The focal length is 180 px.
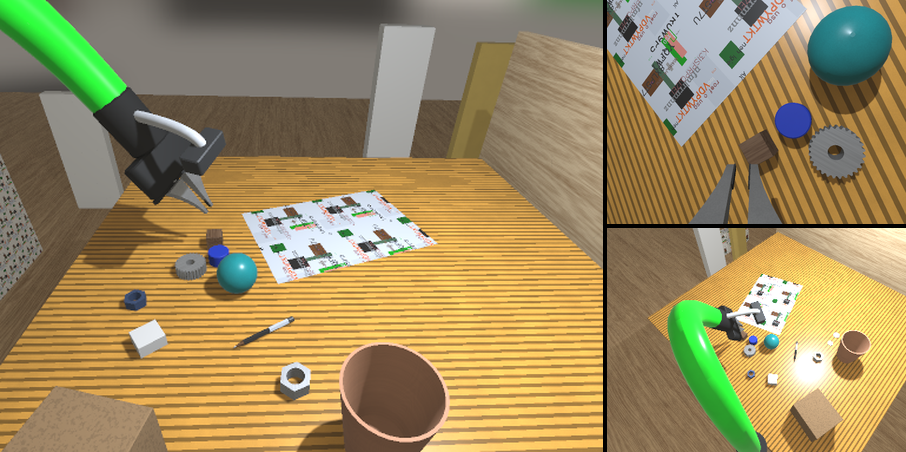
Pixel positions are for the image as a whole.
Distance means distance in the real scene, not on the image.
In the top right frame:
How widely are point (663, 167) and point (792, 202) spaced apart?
6.63 inches

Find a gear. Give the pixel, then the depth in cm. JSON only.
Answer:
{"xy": [841, 160], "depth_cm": 15.5}

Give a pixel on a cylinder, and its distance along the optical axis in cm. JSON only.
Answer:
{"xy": [793, 120], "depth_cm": 16.2}

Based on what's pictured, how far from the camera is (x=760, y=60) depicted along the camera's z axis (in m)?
0.192

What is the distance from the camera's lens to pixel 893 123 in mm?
157

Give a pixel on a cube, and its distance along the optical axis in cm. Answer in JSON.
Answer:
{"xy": [759, 148], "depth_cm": 16.9}

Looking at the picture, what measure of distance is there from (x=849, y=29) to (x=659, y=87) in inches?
8.78

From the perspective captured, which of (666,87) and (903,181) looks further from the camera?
(666,87)

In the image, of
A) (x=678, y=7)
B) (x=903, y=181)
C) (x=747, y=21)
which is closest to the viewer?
(x=903, y=181)

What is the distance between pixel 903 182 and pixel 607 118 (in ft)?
1.214

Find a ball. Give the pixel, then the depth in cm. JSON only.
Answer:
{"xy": [849, 45], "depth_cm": 11.5}

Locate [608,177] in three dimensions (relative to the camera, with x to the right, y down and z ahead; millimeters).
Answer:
(-223, 99, 273)

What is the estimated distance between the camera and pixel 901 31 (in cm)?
15.3

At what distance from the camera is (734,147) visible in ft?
0.674

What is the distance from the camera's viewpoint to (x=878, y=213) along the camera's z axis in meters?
0.163

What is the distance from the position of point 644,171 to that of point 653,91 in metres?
0.111

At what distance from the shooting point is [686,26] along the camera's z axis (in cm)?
22.0

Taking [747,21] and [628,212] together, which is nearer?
[747,21]

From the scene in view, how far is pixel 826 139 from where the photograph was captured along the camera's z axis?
158 mm

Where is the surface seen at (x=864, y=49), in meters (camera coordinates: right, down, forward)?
(0.068, -0.039, 0.114)

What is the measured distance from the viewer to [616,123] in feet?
0.867
